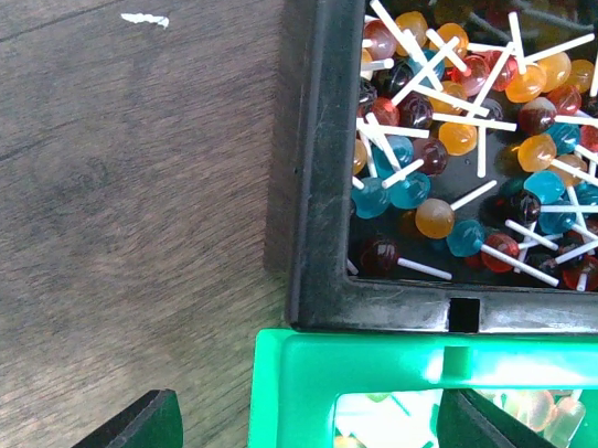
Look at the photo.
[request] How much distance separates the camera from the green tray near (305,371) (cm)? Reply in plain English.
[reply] The camera is separated from the green tray by 8 cm.
